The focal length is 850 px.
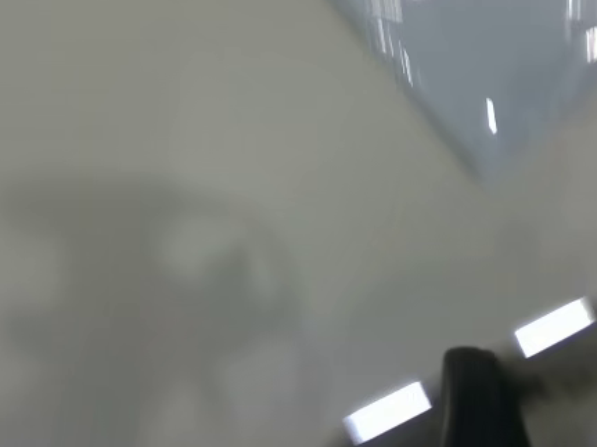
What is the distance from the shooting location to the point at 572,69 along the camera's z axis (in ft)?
1.840

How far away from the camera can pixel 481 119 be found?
0.549 metres

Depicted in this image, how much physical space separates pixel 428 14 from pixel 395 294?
0.594ft

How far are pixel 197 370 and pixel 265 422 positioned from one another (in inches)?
2.10

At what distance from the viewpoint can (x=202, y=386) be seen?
1.690 ft

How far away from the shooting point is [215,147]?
1.693ft

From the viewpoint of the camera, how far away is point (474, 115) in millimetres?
548

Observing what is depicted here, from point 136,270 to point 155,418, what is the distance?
89 mm

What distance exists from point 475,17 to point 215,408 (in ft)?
0.979

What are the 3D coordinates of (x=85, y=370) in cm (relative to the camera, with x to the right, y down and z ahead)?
(-12.4, 8.6, 50.2)

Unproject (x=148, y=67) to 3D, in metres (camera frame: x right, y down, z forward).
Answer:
(-0.089, -0.093, 0.509)

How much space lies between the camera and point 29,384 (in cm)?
49.6

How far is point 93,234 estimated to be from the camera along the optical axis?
502 millimetres

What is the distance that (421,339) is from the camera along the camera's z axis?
54.2 centimetres

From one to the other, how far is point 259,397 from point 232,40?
21.9 centimetres

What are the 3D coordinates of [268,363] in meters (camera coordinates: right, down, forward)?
(-0.019, 0.086, 0.523)

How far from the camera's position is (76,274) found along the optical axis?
501 millimetres
